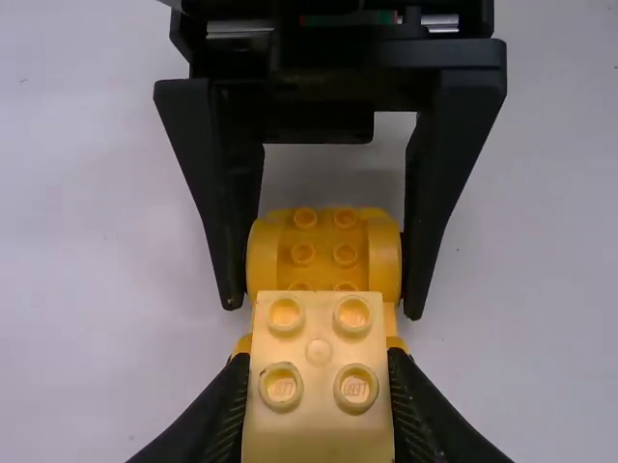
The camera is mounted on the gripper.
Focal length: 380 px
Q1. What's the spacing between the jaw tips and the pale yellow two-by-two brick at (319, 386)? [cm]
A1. Roughly 1.4 cm.

